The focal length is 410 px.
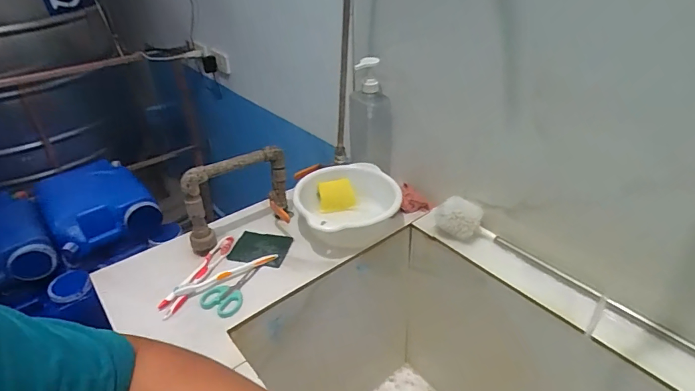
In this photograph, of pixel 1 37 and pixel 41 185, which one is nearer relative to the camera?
pixel 1 37

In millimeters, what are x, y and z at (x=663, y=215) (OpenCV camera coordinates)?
(450, 28, 584)

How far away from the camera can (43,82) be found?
5.298 ft

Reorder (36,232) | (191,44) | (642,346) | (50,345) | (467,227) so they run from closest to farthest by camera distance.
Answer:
(50,345) → (642,346) → (467,227) → (36,232) → (191,44)

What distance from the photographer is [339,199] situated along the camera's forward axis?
87.0 centimetres

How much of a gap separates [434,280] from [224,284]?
42.7 cm

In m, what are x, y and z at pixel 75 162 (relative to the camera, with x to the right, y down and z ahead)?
(-1.107, -0.135, 1.670)

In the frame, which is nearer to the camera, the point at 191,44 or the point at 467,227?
the point at 467,227

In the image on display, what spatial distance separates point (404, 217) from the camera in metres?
0.871

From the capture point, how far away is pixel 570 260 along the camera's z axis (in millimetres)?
696

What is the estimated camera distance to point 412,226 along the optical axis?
0.836m

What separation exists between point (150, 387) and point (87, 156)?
1.667m

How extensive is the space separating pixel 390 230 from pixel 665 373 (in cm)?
46.7

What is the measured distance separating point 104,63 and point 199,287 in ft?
4.703

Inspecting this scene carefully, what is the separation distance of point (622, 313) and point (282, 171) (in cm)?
61.5

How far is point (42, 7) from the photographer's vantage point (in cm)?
137.6

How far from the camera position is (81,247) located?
135.1 centimetres

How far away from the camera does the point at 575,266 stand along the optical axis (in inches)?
27.24

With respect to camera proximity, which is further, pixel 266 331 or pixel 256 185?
pixel 256 185

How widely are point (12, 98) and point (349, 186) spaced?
145.4 centimetres

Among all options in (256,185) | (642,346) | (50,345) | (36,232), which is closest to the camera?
(50,345)

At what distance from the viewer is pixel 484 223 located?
0.772 metres

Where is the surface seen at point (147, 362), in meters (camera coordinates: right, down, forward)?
(-0.161, 0.135, 0.332)
